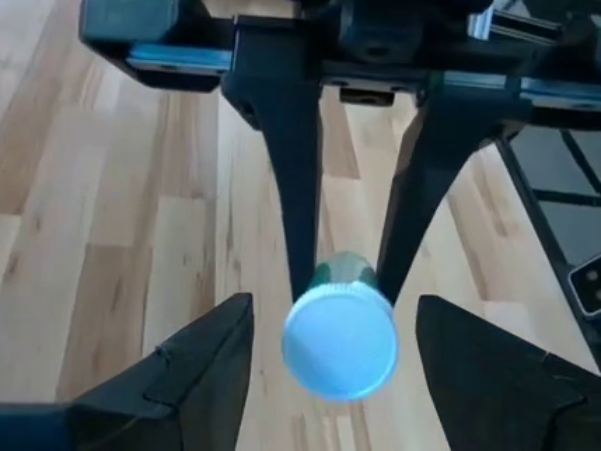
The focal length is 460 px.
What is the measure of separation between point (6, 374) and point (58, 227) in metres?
0.102

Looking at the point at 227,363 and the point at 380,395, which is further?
the point at 380,395

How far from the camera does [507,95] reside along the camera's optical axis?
15.0cm

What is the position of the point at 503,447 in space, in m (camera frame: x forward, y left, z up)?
(0.070, -0.032, -0.035)

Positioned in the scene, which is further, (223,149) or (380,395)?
(223,149)

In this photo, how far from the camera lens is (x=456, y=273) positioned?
1.273 ft

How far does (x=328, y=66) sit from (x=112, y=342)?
218 millimetres

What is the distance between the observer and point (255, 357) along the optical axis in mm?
297

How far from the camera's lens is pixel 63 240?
0.307 metres

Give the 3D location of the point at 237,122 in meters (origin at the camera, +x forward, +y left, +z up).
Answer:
(0.422, 0.058, 0.095)

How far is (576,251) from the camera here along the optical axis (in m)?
1.838

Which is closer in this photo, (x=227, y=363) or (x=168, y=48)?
(x=227, y=363)

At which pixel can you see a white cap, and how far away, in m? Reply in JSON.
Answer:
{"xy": [338, 343], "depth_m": 0.110}

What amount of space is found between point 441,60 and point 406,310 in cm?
24.0

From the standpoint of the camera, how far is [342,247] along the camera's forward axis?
37.1 cm

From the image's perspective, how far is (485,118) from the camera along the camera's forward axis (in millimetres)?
150

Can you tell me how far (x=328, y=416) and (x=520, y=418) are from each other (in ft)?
0.790

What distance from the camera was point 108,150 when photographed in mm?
362
